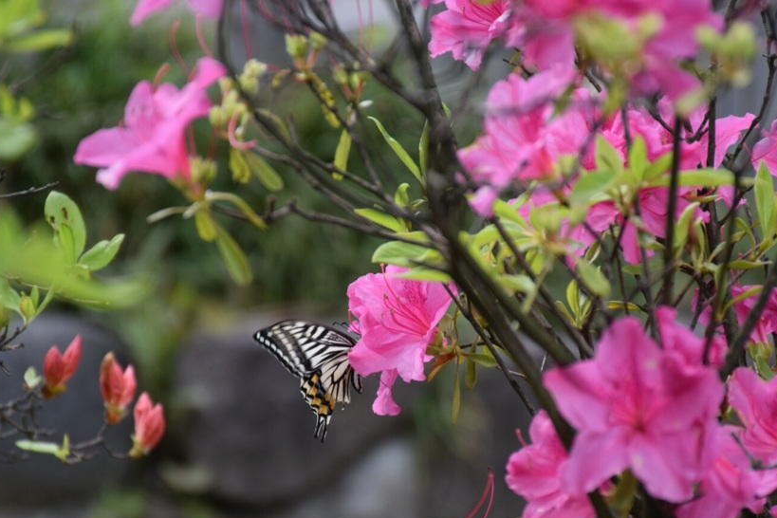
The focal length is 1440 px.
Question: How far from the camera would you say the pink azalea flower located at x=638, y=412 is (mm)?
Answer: 470 millimeters

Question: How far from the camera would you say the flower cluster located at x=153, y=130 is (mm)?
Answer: 481 millimeters

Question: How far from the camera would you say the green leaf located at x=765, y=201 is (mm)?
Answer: 531 millimeters

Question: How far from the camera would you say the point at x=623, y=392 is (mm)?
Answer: 470 millimeters

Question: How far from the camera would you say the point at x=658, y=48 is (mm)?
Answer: 442 millimeters

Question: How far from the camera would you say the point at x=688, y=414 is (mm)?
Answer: 464 millimeters

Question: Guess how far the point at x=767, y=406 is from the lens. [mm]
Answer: 499 millimeters

